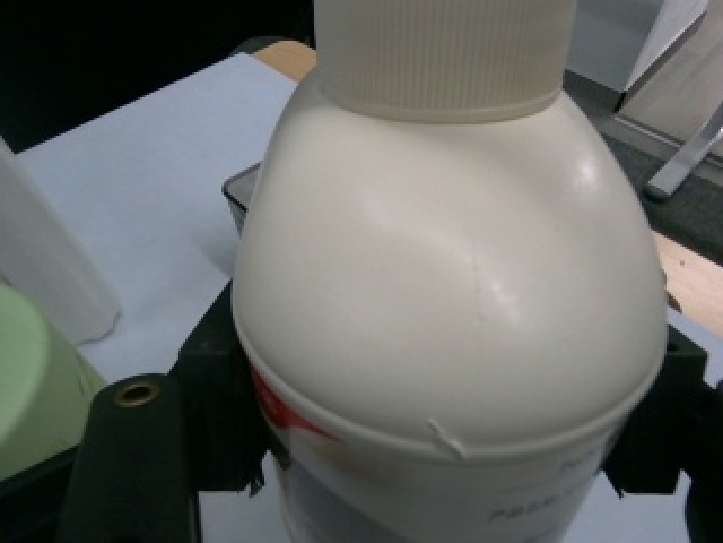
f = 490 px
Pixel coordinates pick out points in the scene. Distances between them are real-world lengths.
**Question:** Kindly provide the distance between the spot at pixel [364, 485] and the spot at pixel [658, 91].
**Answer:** 78.5 inches

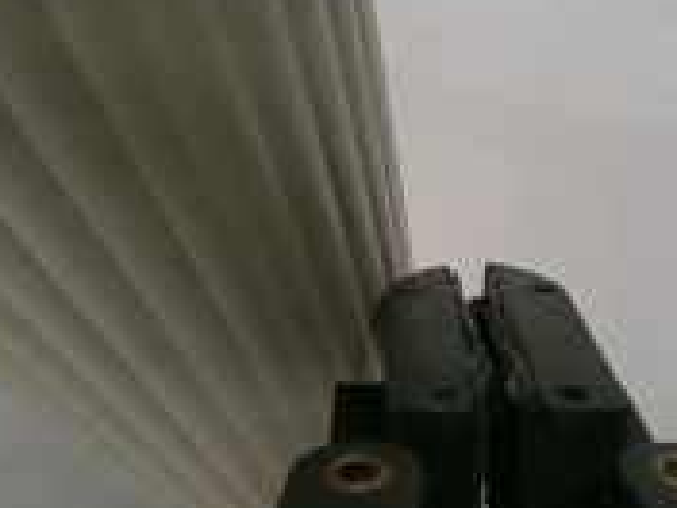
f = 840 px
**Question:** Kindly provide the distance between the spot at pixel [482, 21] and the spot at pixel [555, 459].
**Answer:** 5.5 inches

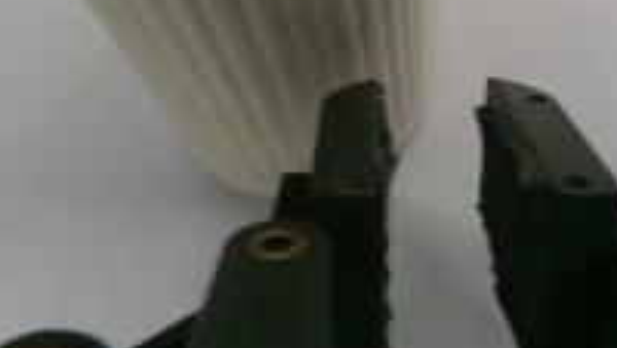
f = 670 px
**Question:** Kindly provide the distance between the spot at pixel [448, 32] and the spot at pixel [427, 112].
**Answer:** 0.9 inches

